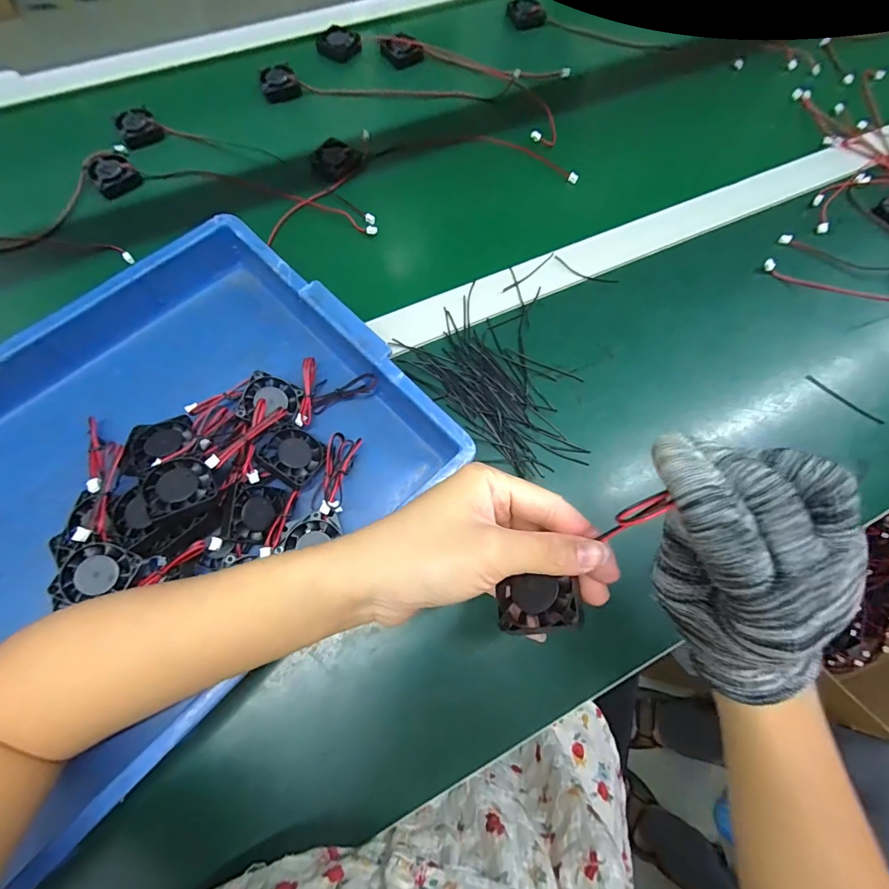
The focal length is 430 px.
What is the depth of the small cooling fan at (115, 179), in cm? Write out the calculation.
Endpoints: (99, 155), (126, 194)
Actual size ≈ 4.7 cm
Size in pixels = √((126 − 99)² + (194 − 155)²) = 47 px
Depth = focal length × actual size ÷ size in pixels = 430 × 4.7 ÷ 47 = 43.0 cm
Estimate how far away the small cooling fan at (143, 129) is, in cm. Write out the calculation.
Endpoints: (122, 142), (164, 126)
Actual size ≈ 4.6 cm
Size in pixels = √((164 − 122)² + (142 − 126)²) = 45 px
Depth = focal length × actual size ÷ size in pixels = 430 × 4.6 ÷ 45 = 44.0 cm
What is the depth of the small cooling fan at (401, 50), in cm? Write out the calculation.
Endpoints: (379, 52), (424, 52)
Actual size ≈ 5.3 cm
Size in pixels = 424 − 379 = 45 px
Depth = focal length × actual size ÷ size in pixels = 430 × 5.3 ÷ 45 = 50.6 cm
